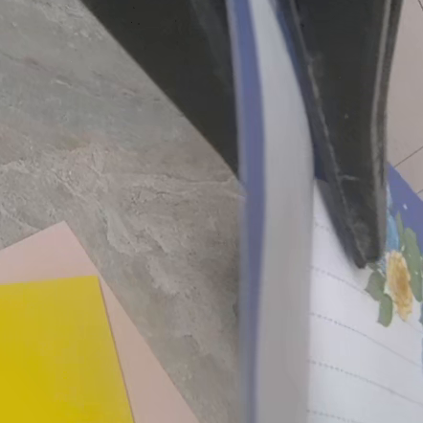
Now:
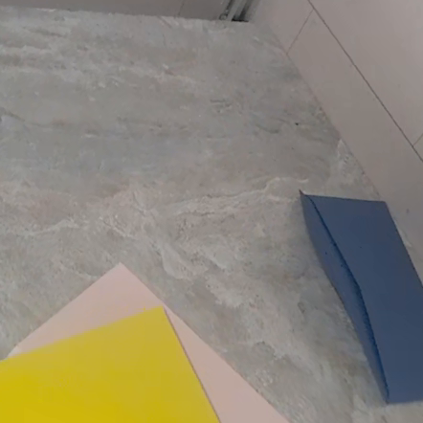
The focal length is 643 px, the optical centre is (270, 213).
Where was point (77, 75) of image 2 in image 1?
[60, 16]
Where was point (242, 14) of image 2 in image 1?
hidden
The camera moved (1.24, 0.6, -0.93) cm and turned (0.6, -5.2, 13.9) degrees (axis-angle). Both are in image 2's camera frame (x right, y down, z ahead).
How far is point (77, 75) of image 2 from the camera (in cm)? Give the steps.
Same point in image 1: (60, 16)
Lens distortion: small, but non-square pixels can throw off triangulation
Estimated depth: about 63.2 cm
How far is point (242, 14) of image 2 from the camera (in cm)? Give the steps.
Same point in image 1: hidden, so can't triangulate
Estimated depth: about 87.8 cm
